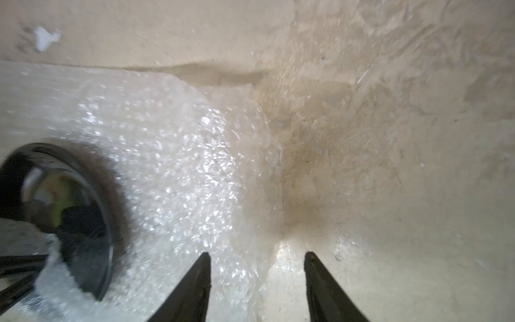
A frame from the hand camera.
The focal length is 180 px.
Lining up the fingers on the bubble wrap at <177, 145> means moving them 0.065 m left and 0.032 m up.
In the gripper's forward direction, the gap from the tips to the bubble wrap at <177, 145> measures 0.074 m.
